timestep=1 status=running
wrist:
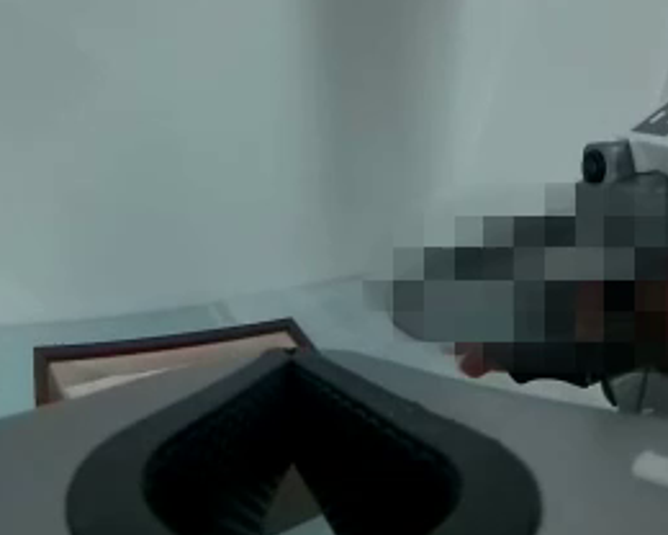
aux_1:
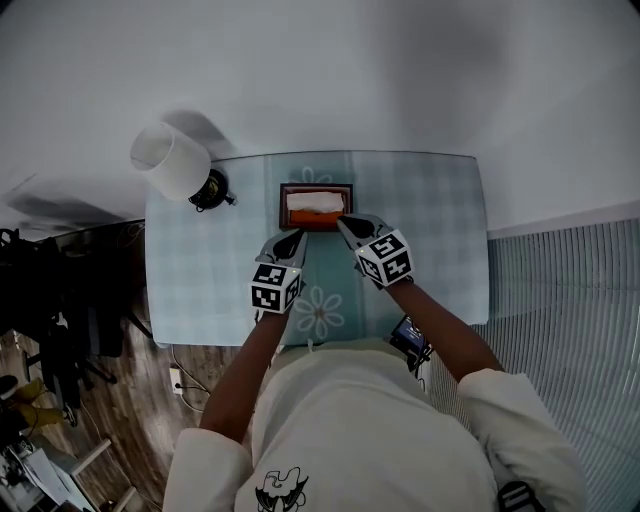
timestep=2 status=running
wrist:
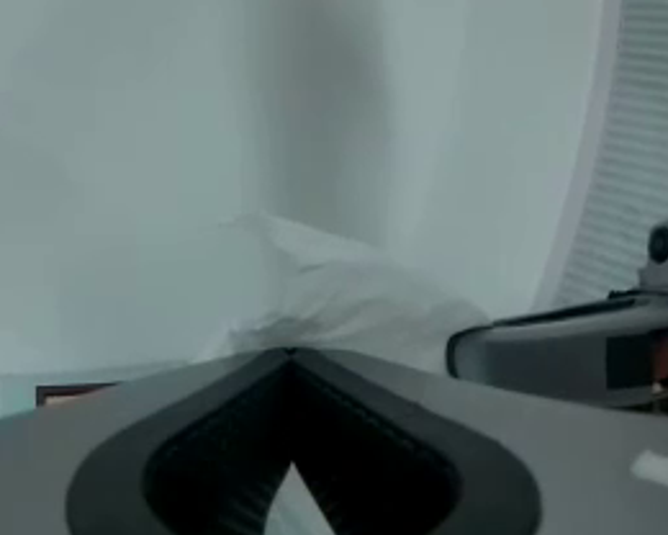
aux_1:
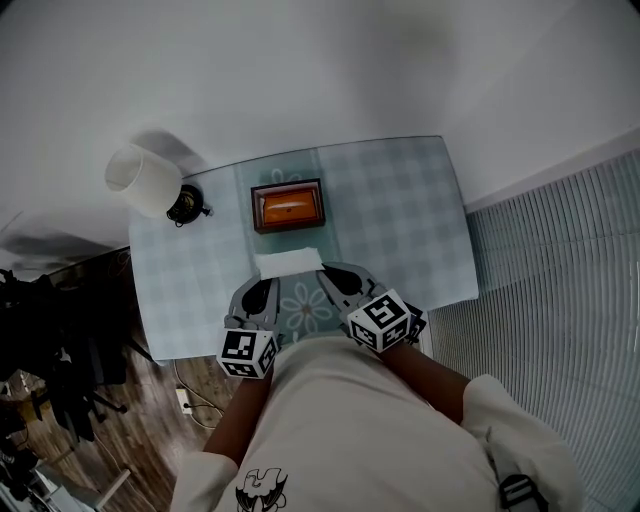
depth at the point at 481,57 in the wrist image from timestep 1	577 mm.
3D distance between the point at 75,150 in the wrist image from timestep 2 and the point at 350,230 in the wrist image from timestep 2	472 mm.
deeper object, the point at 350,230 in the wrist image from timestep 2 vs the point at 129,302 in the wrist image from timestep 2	The point at 350,230 in the wrist image from timestep 2.
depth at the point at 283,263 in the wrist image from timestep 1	520 mm.
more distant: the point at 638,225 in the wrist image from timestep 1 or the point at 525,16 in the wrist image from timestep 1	The point at 525,16 in the wrist image from timestep 1.
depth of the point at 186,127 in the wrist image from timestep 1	334 mm.
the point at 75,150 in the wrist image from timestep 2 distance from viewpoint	359 mm.
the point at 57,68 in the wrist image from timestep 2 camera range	307 mm.
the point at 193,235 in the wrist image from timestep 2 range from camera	503 mm.
